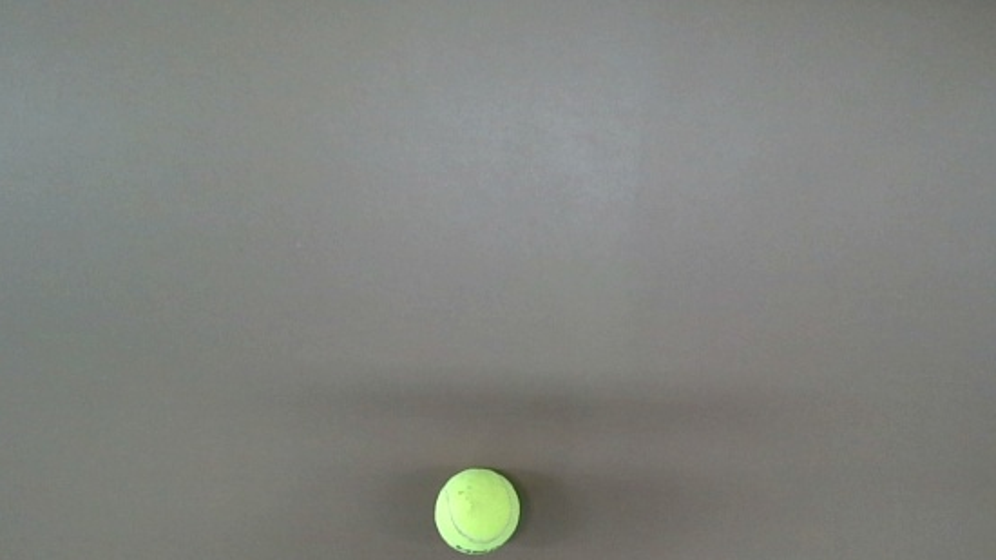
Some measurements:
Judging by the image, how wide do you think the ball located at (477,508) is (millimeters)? The ball located at (477,508): about 63 millimeters.
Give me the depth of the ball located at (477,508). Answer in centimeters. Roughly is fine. Its depth is about 53 centimeters.
